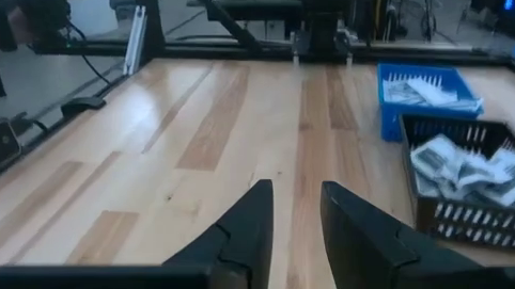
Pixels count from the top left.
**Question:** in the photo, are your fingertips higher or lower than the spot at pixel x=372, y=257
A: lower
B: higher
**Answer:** B: higher

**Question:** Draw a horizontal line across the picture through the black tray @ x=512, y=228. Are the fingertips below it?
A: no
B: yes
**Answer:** A: no

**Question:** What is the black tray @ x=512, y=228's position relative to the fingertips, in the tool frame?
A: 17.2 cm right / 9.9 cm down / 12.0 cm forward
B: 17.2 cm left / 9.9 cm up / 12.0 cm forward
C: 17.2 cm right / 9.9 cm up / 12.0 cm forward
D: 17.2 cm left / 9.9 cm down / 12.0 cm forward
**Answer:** A: 17.2 cm right / 9.9 cm down / 12.0 cm forward

